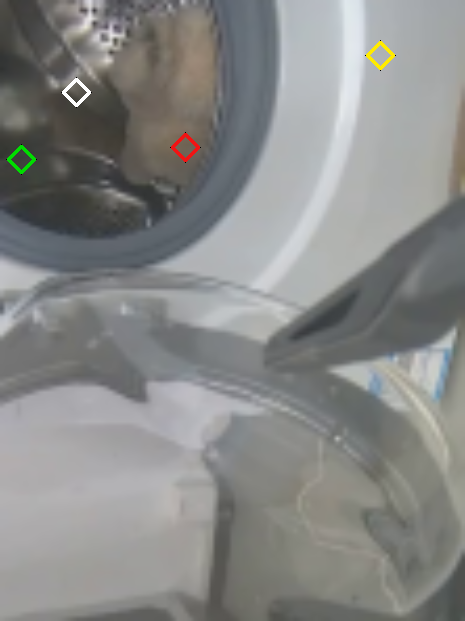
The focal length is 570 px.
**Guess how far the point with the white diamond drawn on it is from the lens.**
86.4 cm

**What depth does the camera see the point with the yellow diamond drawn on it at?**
60.0 cm

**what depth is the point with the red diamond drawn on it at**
77.7 cm

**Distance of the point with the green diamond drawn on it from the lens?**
84.6 cm

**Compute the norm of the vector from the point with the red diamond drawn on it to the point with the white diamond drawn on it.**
19.5 cm

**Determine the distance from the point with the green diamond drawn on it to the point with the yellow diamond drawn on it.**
48.6 cm

